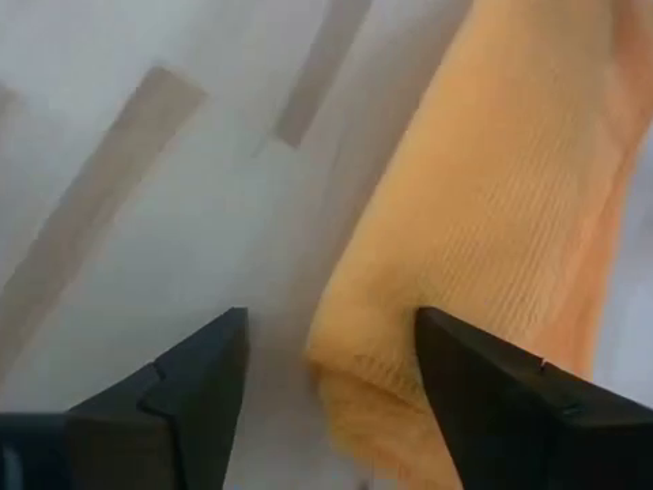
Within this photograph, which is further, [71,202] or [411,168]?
[411,168]

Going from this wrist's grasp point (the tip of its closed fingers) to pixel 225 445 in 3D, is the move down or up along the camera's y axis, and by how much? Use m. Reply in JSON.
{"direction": "down", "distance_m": 0.019}

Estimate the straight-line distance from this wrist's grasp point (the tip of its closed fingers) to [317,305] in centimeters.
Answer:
1.1

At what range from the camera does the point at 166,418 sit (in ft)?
0.181

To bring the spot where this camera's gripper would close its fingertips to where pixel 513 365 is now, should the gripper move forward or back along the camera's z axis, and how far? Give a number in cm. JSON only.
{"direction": "back", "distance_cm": 3.4}

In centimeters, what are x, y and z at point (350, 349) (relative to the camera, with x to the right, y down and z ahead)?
(0.6, 2.5, 10.7)

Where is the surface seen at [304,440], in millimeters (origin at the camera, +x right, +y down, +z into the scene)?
(-6, 49, 111)

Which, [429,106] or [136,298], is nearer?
[136,298]

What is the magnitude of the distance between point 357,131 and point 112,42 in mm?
71

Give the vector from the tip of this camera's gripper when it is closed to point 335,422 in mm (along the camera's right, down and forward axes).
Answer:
(1, 27, 5)

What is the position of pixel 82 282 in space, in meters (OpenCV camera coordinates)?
(-0.055, 0.008, 0.096)

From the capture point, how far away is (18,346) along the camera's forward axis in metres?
0.088

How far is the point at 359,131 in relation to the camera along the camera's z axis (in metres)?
0.135

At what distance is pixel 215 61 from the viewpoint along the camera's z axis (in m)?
0.119

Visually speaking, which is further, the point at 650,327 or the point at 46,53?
the point at 650,327

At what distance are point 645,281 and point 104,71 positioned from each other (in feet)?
0.653

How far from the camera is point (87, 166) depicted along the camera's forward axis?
100mm

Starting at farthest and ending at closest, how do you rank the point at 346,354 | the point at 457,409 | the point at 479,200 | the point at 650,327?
1. the point at 650,327
2. the point at 479,200
3. the point at 346,354
4. the point at 457,409

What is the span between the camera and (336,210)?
4.99 inches

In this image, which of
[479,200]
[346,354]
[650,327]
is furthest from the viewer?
[650,327]

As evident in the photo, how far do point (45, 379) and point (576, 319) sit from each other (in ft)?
0.492

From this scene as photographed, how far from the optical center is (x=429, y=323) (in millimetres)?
100

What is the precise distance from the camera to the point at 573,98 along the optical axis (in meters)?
0.151

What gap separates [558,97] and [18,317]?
165mm

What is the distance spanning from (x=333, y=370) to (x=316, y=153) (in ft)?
0.197

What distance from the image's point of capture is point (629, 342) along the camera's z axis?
0.168m

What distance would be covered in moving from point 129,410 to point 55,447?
24mm
